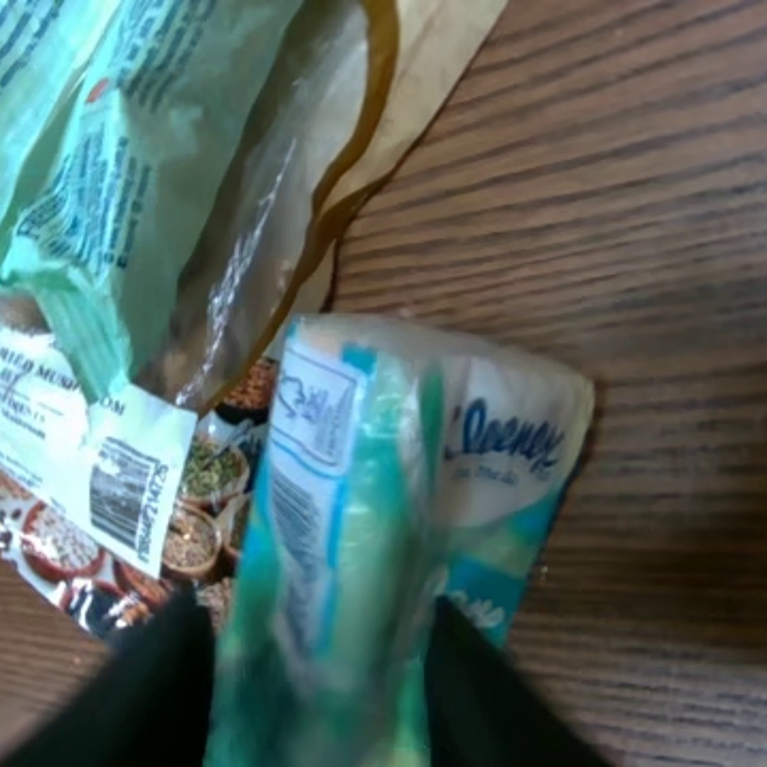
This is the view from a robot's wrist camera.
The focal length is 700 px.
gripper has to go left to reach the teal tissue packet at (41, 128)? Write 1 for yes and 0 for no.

1

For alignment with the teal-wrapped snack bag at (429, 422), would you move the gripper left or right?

right

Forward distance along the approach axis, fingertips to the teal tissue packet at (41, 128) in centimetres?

4.8

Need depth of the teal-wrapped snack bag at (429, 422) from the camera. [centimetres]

7.5

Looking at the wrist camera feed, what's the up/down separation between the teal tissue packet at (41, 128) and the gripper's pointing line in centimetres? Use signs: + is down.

-6.0

